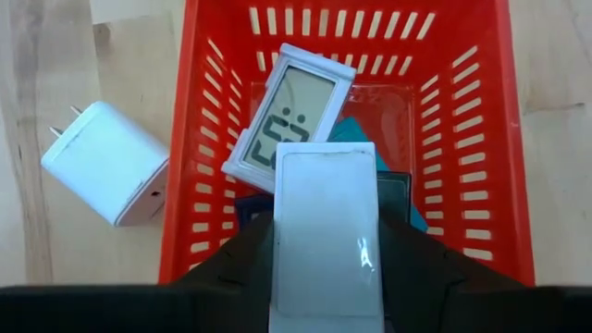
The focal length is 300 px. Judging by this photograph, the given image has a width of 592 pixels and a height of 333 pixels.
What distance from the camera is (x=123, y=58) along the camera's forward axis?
0.520 feet

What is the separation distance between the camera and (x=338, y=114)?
12.3 cm

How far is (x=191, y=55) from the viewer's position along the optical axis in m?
0.099

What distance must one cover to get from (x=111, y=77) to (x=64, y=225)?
0.079m

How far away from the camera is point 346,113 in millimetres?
152

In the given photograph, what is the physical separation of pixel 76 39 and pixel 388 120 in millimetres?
172

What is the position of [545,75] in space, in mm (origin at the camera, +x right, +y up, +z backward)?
(131, 50, -157)

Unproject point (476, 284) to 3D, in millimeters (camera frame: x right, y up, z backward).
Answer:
(34, -22, -57)

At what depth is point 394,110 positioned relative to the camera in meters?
0.152

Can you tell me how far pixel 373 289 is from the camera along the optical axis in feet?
0.280

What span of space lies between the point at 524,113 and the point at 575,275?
0.082 m

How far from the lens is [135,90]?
156mm

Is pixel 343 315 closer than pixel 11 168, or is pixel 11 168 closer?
pixel 343 315

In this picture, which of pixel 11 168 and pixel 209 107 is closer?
pixel 209 107

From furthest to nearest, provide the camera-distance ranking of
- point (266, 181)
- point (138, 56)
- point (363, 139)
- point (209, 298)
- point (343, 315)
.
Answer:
point (138, 56) → point (363, 139) → point (266, 181) → point (343, 315) → point (209, 298)

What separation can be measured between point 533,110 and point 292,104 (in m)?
0.128

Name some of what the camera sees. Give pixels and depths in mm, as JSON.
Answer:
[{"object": "white flat block", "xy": [326, 231], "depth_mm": 90}, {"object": "grey display", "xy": [289, 116], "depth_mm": 125}]

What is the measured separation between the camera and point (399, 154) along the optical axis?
149 millimetres
